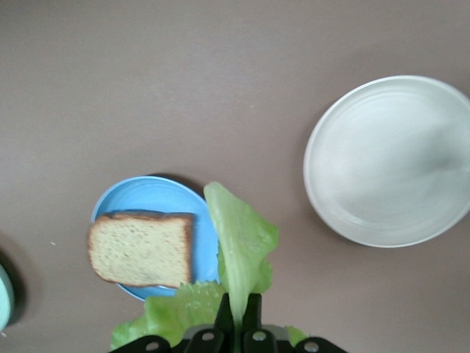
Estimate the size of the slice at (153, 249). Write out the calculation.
True span ≈ 14.0 cm
Opposite edges: (89, 247), (190, 251)
Span in pixels = sqrt((190 - 89)^2 + (251 - 247)^2) = 101 px
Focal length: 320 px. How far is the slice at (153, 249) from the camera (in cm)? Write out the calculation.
Distance = focal length * true span / span in pixels = 320 * 14.0 / 101 = 44.4 cm
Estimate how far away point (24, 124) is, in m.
0.440
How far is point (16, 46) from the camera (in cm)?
40.7
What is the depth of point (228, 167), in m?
0.415
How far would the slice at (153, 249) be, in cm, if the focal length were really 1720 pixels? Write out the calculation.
Distance = focal length * true span / span in pixels = 1720 * 14.0 / 101 = 238.4 cm
